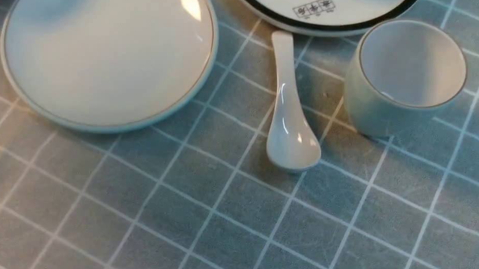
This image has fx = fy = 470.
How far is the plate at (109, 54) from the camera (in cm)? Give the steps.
Actual size ~ 17.2 cm
Opposite edges: (2, 63), (213, 63)
Size in pixels = 213 - 2 = 211 px
Distance = focal length * actual size / size in pixels = 470 * 17.2 / 211 = 38.3 cm
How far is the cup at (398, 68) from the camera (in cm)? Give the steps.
Actual size ~ 7.5 cm
Opposite edges: (379, 23), (421, 121)
Size in pixels = sqrt((421 - 379)**2 + (121 - 23)**2) = 107 px
Distance = focal length * actual size / size in pixels = 470 * 7.5 / 107 = 32.9 cm
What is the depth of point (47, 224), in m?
0.358
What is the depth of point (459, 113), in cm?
38.8
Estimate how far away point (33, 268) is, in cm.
34.8
